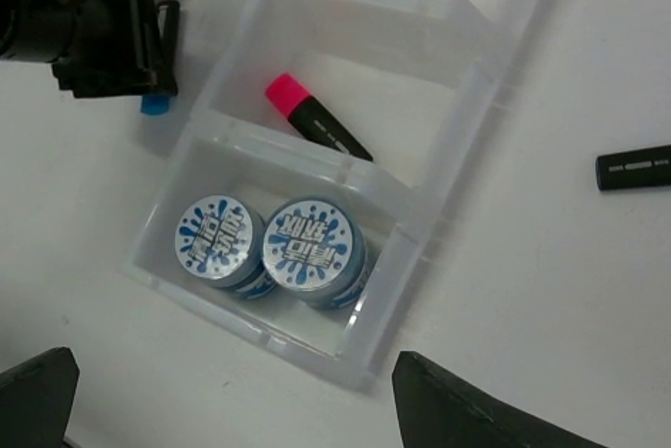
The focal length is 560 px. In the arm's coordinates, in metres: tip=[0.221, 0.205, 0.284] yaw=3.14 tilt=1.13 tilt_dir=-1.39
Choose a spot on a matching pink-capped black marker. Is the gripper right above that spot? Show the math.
Matching pink-capped black marker: pixel (305, 113)
Spot straight below the gripper: (383, 399)
Offset right in the picture ≈ -0.044 m
Offset up in the picture ≈ 0.216 m
Picture right, in the arm's axes = (cos(yaw), sin(yaw)) = (cos(3.14), sin(3.14)) = (-1.000, 0.002)
Picture up, in the arm's axes = (-sin(yaw), cos(yaw)) = (-0.002, -1.000)
Move = offset right × picture right + offset up × picture up = -0.044 × (-1.000, 0.002) + 0.216 × (-0.002, -1.000) = (0.044, -0.216) m
New position = tip + move = (0.221, 0.205) + (0.044, -0.216) = (0.265, -0.011) m
Distance to move = √(0.044² + (-0.216)²) = 0.220 m
Lined up (within 0.02 m)? 0.220 ≥ 0.02, so no
